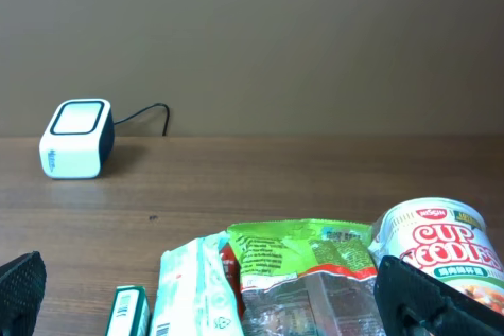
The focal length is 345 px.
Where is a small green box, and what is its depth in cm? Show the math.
Pixel: (129, 313)
Endpoints: (111, 310), (149, 310)
Apparent span = 149 - 111 = 38 px
Real span ~ 2.8 cm
Depth = focal length * real span / apparent span = 345 * 2.8 / 38 = 25.4 cm
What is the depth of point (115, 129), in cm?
65.9
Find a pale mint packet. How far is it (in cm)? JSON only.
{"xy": [197, 295], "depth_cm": 26.2}
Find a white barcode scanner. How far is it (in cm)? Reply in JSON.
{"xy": [77, 139], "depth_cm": 49.3}
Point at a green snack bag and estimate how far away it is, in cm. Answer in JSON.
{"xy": [320, 275], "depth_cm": 27.5}
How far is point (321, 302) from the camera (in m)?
0.256
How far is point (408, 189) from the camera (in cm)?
45.3
